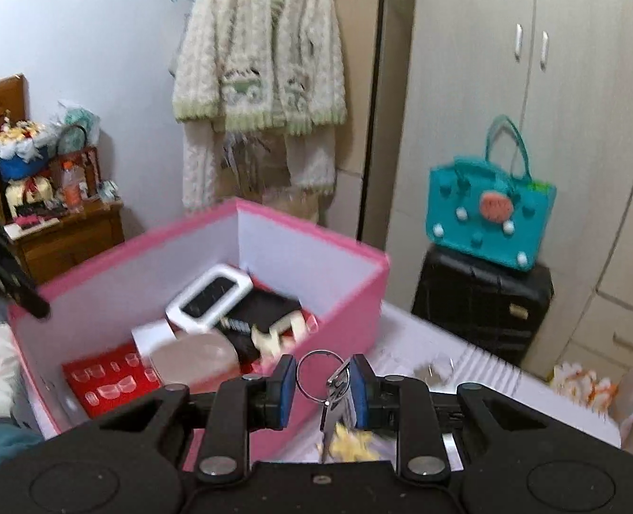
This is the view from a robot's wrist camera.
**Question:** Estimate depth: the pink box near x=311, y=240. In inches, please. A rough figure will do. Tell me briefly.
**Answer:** Close to 15 inches.

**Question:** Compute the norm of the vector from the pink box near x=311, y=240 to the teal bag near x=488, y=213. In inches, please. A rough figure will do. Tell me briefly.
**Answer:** Best guess: 22 inches.

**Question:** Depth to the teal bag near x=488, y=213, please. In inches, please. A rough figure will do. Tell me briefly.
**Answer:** Somewhere near 30 inches.

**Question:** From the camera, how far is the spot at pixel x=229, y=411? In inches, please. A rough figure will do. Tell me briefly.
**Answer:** 3 inches from the camera.

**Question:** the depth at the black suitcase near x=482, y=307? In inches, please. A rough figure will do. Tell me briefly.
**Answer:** Somewhere near 32 inches.

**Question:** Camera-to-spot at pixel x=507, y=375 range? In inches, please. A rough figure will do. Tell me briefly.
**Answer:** It's 13 inches away.

